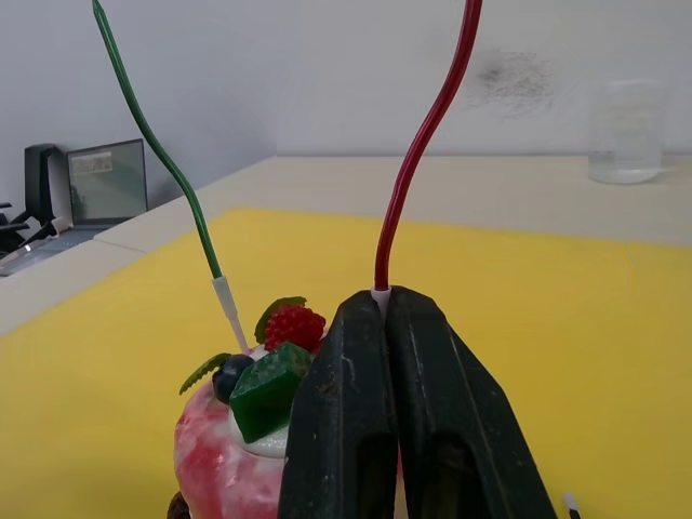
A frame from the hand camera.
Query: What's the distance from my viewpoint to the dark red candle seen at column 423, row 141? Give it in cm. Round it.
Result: 9 centimetres or so.
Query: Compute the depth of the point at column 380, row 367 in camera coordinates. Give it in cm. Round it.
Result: The depth is 7 centimetres.
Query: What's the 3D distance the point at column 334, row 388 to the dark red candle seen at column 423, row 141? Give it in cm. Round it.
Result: I'd say 6 centimetres.
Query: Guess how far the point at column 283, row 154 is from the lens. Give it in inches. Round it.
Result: About 32 inches from the camera.
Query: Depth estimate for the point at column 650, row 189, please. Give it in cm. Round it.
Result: Its depth is about 39 centimetres.
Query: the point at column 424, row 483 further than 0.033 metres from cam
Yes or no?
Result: Yes
